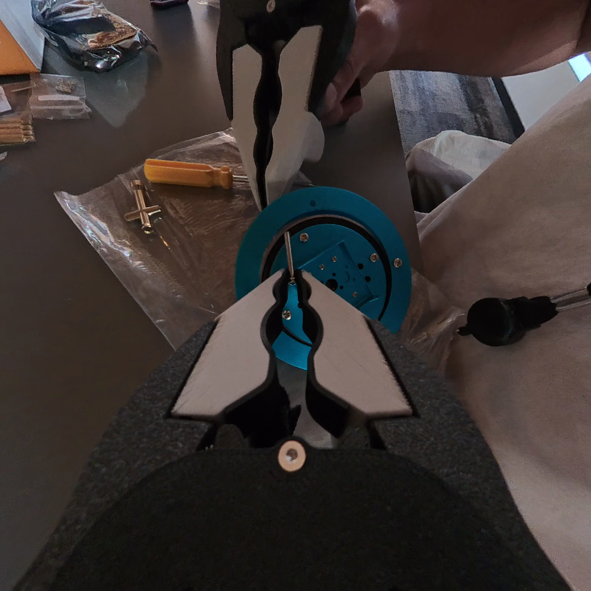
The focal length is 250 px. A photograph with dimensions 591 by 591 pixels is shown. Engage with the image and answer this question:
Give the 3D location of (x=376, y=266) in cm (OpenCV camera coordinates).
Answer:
(5.6, -2.0, 16.9)

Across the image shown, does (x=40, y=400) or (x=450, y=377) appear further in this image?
(x=450, y=377)

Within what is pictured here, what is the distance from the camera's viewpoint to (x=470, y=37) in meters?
0.21

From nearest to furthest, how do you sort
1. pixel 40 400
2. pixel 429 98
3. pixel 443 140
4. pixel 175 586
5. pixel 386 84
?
pixel 175 586 → pixel 40 400 → pixel 386 84 → pixel 443 140 → pixel 429 98

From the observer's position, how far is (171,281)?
0.599 feet

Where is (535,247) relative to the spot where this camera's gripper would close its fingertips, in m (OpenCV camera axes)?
(0.155, -0.016, 0.008)

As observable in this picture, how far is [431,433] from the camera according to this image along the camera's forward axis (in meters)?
0.06

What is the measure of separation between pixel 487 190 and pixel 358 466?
24.0cm

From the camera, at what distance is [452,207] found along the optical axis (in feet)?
0.76

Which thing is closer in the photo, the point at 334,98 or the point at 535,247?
the point at 535,247

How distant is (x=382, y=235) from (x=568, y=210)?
0.10m

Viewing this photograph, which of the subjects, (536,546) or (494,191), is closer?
(536,546)

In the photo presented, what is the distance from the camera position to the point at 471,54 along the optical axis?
0.23m

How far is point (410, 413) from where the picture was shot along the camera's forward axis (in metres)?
0.06

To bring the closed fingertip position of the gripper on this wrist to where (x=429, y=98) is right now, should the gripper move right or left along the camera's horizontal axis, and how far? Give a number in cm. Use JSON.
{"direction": "right", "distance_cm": 82.9}

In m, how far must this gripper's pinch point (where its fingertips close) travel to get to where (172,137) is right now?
0.19

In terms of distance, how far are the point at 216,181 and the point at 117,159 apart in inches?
3.58

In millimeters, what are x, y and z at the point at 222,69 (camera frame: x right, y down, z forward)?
(-49, -150, 165)

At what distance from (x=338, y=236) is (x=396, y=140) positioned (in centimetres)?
17.7

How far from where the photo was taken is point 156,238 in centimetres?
19.3

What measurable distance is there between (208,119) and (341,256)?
0.20 meters

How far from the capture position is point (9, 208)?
0.618 feet

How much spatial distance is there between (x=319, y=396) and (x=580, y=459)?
0.15 m

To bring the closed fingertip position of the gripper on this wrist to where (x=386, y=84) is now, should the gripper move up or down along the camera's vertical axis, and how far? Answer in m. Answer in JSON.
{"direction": "up", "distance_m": 0.237}

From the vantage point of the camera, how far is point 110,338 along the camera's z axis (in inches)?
6.49

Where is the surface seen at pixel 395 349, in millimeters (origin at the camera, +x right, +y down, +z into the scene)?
(33, 18, 82)

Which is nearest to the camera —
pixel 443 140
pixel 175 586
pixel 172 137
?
pixel 175 586
